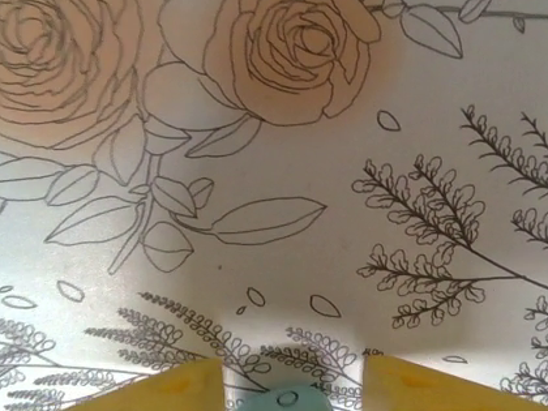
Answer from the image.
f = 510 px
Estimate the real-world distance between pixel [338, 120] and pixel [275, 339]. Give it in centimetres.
~4.4 cm.
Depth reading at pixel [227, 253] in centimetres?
~9.4 cm.
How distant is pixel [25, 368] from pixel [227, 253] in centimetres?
~4.8 cm.
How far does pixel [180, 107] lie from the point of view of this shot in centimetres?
~8.5 cm.
